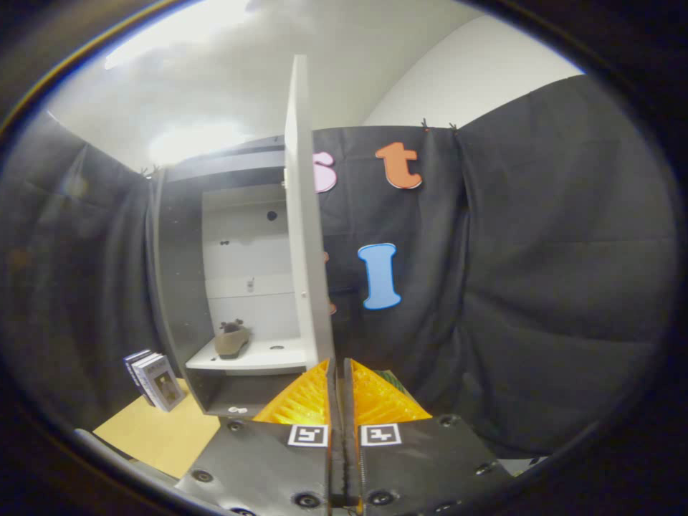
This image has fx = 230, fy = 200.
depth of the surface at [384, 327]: 99.3 centimeters.
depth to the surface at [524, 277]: 61.8 centimeters.
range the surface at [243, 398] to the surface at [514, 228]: 110.6 centimeters.
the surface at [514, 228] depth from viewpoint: 65.9 centimeters.
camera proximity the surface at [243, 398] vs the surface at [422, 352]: The surface at [243, 398].
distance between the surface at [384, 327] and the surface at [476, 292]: 44.7 centimeters.
